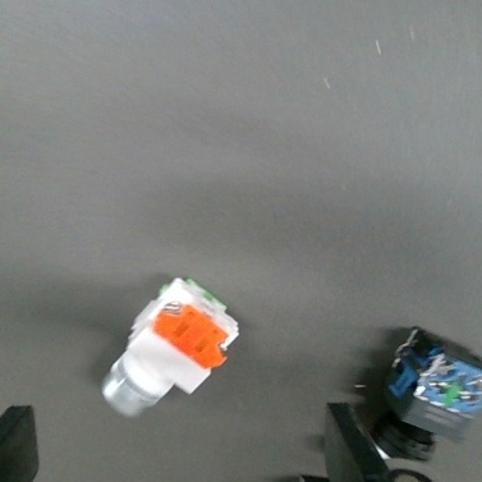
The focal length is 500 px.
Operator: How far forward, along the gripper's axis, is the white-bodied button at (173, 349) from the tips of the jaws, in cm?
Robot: About 5.6 cm along the axis.
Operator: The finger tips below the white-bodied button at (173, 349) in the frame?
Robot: Yes.
